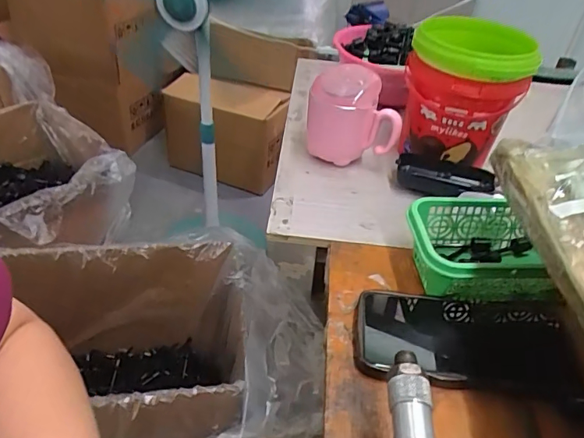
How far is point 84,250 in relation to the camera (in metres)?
0.810

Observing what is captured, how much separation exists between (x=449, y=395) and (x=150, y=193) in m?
1.508

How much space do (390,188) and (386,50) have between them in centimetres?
24.8

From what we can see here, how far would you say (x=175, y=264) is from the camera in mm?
838

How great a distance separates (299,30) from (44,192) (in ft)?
3.528

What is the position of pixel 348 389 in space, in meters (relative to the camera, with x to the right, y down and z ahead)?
(0.041, 0.123, 0.341)

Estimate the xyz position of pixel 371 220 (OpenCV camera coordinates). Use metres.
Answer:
(0.083, 0.002, 0.491)

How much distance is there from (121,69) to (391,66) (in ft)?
4.454

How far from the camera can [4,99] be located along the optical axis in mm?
1449

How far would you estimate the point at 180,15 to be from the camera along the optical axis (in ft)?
3.243

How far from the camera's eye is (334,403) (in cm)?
33.0

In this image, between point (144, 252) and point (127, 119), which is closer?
point (144, 252)

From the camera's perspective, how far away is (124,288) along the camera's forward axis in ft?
2.943

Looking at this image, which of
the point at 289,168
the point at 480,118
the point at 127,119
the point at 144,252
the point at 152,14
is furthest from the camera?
the point at 127,119

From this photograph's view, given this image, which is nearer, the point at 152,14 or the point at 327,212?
the point at 327,212

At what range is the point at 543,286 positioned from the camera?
390mm

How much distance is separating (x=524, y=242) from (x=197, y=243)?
55.4cm

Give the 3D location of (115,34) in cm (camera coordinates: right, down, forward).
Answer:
(-61.4, -64.0, 164.3)

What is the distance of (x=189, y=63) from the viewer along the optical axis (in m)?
2.060

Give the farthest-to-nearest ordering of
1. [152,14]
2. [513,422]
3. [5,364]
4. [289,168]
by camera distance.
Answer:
[152,14] → [289,168] → [513,422] → [5,364]

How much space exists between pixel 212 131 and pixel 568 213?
3.385ft

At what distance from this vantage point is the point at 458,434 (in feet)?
1.091

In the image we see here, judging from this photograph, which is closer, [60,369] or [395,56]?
[60,369]
